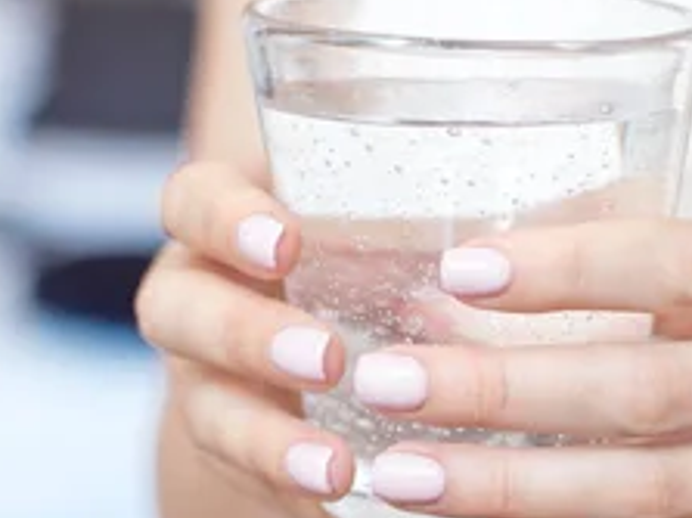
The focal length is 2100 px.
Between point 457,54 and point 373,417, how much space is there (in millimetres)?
106

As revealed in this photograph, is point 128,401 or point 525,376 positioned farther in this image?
point 128,401

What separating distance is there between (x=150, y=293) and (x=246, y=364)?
0.19ft

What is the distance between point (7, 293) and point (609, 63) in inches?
92.7

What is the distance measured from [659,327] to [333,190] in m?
0.10

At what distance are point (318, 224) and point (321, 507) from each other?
0.10 m

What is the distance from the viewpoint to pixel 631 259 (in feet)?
1.72

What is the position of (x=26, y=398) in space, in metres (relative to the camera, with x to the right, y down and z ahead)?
(-0.37, 0.16, 2.49)

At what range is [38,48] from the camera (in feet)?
12.3

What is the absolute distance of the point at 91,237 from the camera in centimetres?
341

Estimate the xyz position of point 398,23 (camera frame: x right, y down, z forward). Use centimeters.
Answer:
(2, -8, 76)

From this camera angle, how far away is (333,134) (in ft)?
1.97

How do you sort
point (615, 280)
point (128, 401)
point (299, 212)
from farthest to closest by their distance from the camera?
1. point (128, 401)
2. point (299, 212)
3. point (615, 280)

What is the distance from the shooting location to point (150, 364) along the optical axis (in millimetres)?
2537

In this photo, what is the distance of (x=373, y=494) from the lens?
1.91 ft

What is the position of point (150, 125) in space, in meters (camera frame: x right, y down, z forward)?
(-0.32, -0.22, 3.54)

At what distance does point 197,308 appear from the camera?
24.3 inches

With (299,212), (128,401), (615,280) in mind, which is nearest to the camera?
(615,280)

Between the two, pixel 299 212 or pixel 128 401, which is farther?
pixel 128 401

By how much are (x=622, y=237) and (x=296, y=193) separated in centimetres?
14

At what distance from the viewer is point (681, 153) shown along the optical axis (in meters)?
0.64

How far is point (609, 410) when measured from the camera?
1.77 ft
